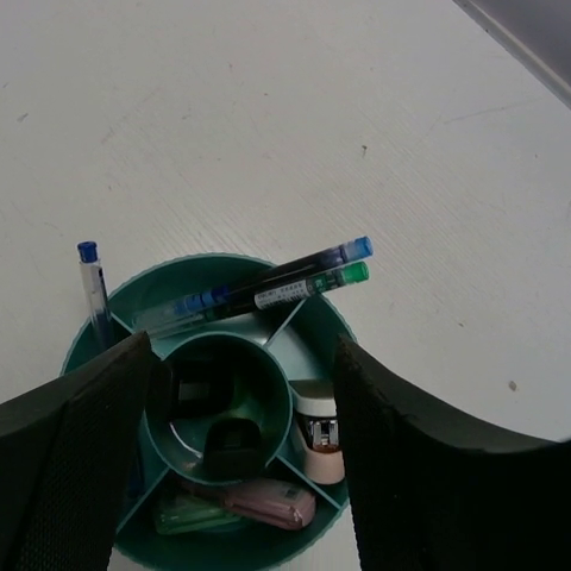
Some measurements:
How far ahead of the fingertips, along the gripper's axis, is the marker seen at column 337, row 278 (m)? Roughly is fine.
0.06 m

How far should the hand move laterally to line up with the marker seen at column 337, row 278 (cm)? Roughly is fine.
Right 4 cm

